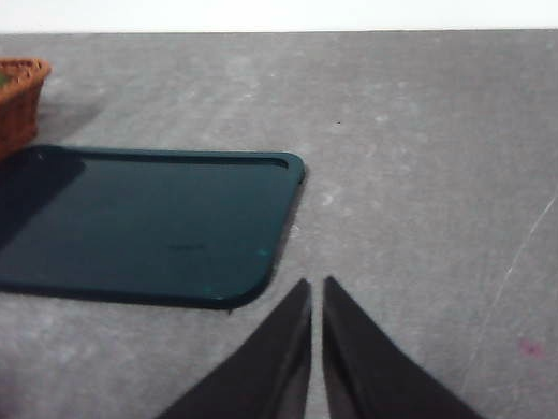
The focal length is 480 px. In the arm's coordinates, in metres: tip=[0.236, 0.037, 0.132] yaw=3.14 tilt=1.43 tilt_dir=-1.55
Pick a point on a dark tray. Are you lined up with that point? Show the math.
Dark tray: at (135, 222)
Where the gripper would land if lowered vertically: below the picture
Error right in the picture ≈ -0.140 m
Error up in the picture ≈ 0.192 m
Picture right, in the arm's axes = (cos(yaw), sin(yaw)) = (cos(3.14), sin(3.14)) = (-1.000, 0.002)
Picture up, in the arm's axes = (-sin(yaw), cos(yaw)) = (-0.002, -1.000)
Move = error right × picture right + error up × picture up = -0.140 × (-1.000, 0.002) + 0.192 × (-0.002, -1.000) = (0.140, -0.192) m
New position = tip + move = (0.236, 0.037) + (0.140, -0.192) = (0.376, -0.155) m
Distance to move = √(0.140² + (-0.192)²) = 0.238 m
Lined up (within 0.02 m)? 0.238 ≥ 0.02, so no
